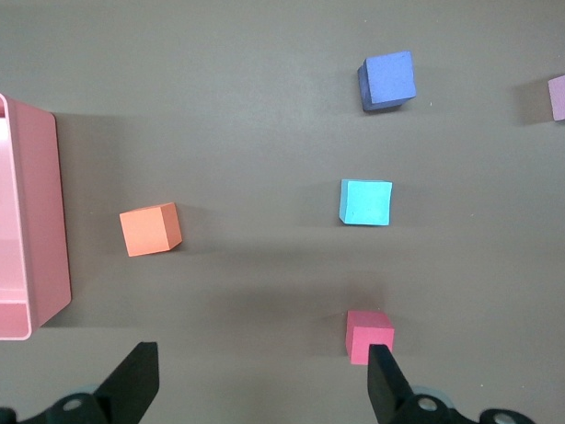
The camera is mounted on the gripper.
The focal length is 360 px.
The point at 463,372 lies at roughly 57.2 centimeters from the camera.
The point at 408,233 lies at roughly 54.5 centimeters from the camera.
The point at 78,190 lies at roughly 55.2 centimeters from the camera.
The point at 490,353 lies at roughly 56.7 centimeters from the camera.
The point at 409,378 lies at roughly 57.7 centimeters from the camera.
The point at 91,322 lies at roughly 58.0 centimeters from the camera.
